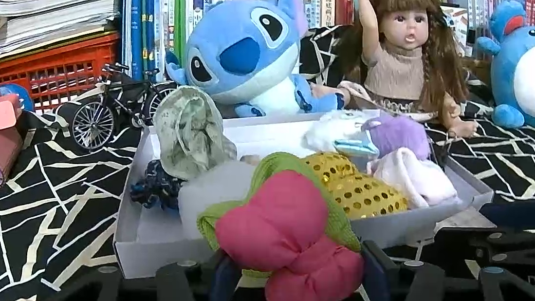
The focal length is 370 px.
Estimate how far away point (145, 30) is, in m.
0.459
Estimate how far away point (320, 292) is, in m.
0.123
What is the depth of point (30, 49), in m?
0.374
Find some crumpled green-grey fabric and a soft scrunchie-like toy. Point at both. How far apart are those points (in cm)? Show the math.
Crumpled green-grey fabric: at (191, 135), depth ≈ 29.4 cm
Soft scrunchie-like toy: at (290, 237), depth ≈ 12.1 cm
Offset across the image ≈ 10.0 cm
Depth offset = 29.4 − 12.1 = 17.3 cm
Distance = √(offset across the image² + depth offset²) = √(10.0² + 17.3²) = 20.0 cm
